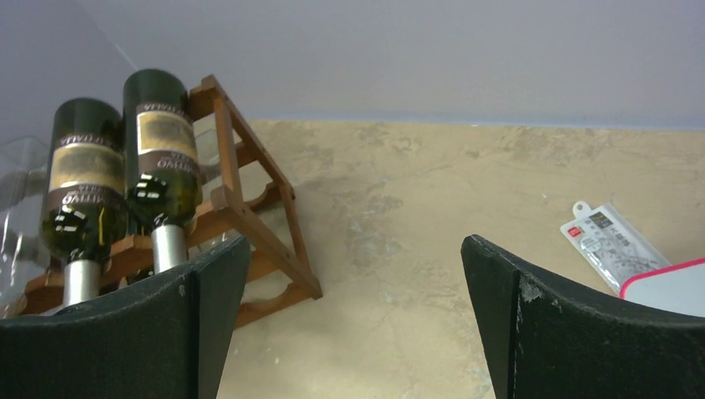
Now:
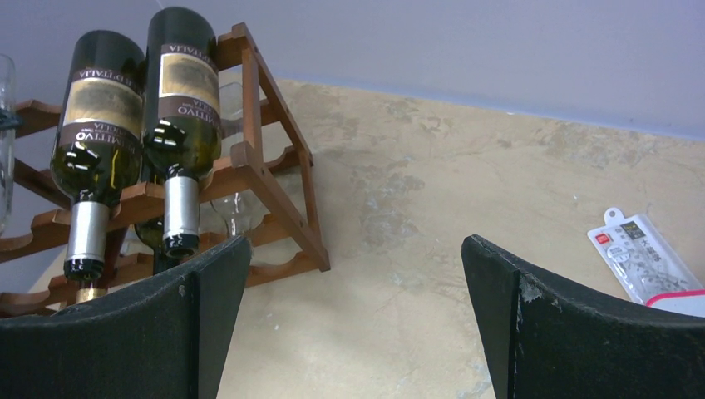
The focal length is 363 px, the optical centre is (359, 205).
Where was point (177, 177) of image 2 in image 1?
[163, 226]
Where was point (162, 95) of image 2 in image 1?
[141, 152]
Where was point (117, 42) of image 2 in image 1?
[94, 108]
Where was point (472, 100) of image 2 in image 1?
[438, 118]
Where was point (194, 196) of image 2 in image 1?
[181, 243]
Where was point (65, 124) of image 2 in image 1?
[50, 190]
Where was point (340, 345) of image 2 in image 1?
[340, 369]
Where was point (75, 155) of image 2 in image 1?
[62, 218]
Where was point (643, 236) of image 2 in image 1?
[610, 224]
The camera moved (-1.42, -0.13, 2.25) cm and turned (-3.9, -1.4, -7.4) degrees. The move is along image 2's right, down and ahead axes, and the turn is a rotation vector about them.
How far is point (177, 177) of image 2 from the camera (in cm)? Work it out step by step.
Same point in image 1: (163, 226)
Lens distortion: small
Corrected for the turn = (163, 226) rotated by (3.9, 1.4, 7.4) degrees = (175, 177)
Disparity in x = 175 - 177 = -2 px, too small to triangulate
Estimated depth: about 32.6 cm
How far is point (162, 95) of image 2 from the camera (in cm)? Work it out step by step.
Same point in image 1: (141, 152)
Lens distortion: small
Corrected for the turn = (141, 152) rotated by (3.9, 1.4, 7.4) degrees = (160, 100)
Disparity in y = 100 - 95 = 5 px, too small to triangulate
Estimated depth: about 33.8 cm
